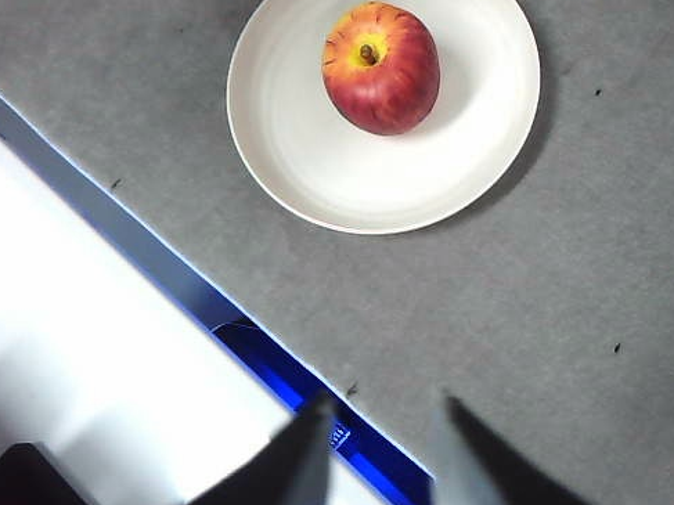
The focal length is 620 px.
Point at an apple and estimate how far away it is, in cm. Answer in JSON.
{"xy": [382, 68], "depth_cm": 35.8}
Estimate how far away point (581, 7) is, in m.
0.417
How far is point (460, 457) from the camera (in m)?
0.096
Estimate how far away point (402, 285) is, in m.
0.396
